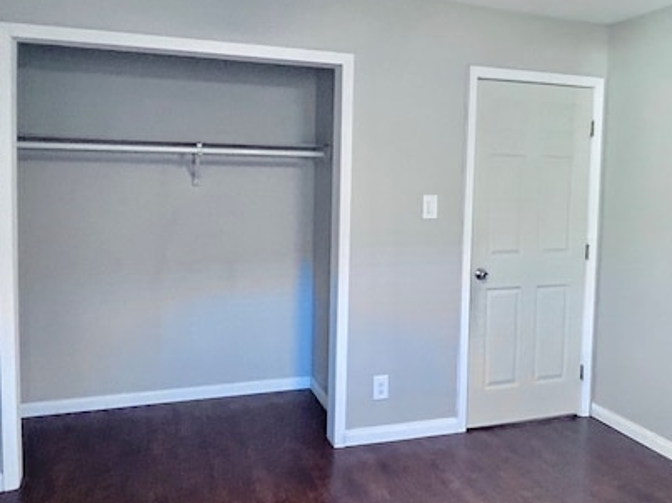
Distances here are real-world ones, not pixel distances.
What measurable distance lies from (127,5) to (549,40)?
2.25 m

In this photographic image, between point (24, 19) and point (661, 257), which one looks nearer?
point (24, 19)

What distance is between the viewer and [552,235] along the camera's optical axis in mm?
3503

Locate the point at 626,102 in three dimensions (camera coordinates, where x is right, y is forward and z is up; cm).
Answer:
(166, 334, 86)

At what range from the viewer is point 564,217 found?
11.5 feet

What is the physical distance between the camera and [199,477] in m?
2.93

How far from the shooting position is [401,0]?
3.03m

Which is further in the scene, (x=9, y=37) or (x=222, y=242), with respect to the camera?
(x=222, y=242)

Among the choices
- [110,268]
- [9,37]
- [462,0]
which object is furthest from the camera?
[110,268]

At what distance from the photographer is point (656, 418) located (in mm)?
3232

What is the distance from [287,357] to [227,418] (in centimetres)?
63

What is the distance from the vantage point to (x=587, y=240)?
3573mm

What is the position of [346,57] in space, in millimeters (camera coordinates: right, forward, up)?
(52, 2978, 987)

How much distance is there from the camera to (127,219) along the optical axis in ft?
11.8

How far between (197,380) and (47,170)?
1.57m

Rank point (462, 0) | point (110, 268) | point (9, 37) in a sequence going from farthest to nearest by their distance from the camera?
point (110, 268)
point (462, 0)
point (9, 37)

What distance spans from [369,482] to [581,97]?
244 centimetres

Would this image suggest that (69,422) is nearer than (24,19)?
No

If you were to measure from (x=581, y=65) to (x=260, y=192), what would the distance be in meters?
2.08

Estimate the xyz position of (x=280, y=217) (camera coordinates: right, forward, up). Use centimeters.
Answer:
(-36, 390, 23)

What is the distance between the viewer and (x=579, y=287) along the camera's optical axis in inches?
142

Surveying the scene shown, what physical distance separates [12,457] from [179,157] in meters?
1.81

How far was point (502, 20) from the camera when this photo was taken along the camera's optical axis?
126 inches
